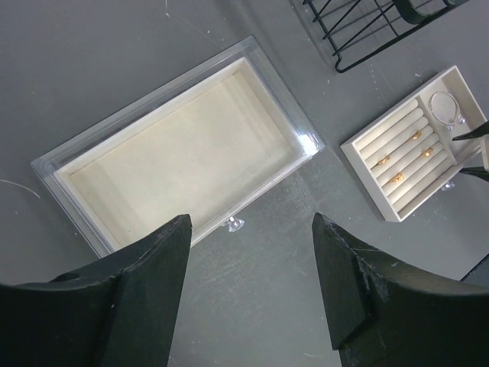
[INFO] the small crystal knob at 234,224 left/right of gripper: left
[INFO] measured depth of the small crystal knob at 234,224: 0.33 m
